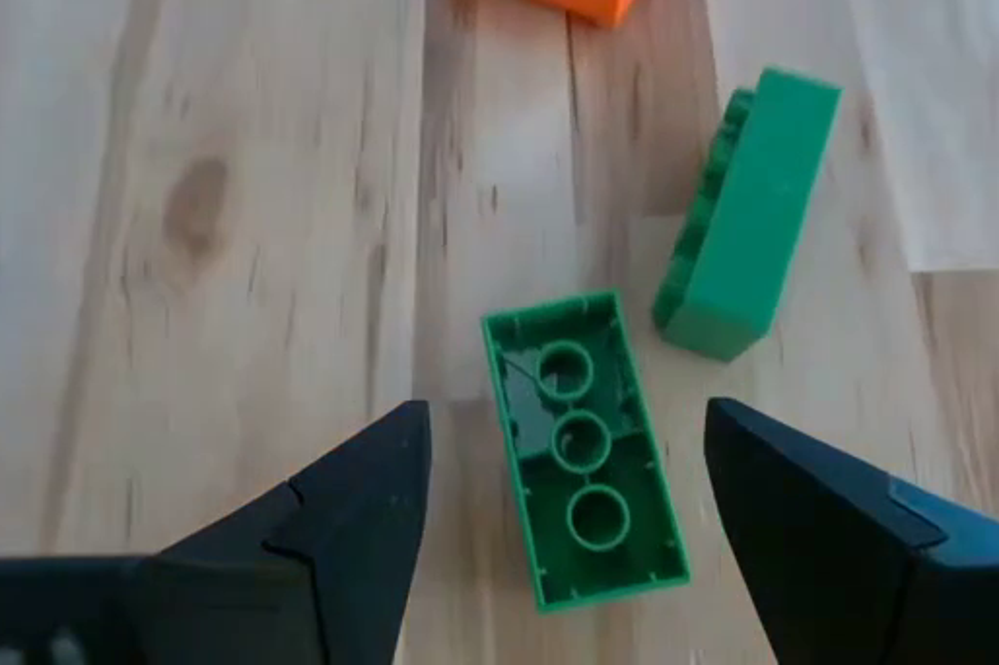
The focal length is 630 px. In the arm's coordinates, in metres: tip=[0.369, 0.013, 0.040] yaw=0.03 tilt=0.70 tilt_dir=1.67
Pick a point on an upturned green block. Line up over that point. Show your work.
Upturned green block: pixel (584, 452)
Going straight down, the gripper lands at: (571, 446)
Gap right in the image ≈ 0.003 m
Gap up in the image ≈ -0.001 m
Image right, in the arm's axes = (cos(yaw), sin(yaw)) = (cos(0.03), sin(0.03)) = (1.000, 0.030)
Image up, in the arm's axes = (-sin(yaw), cos(yaw)) = (-0.030, 1.000)
Move = gap right × image right + gap up × image up = 0.003 × (1.000, 0.030) + (-0.001) × (-0.030, 1.000) = (0.003, -0.001) m
Goal = tip + move = (0.369, 0.013) + (0.003, -0.001) = (0.372, 0.012) m
Distance to move = √(0.003² + (-0.001)²) = 0.003 m
Lined up already (within 0.02 m)? 0.003 < 0.02, so yes
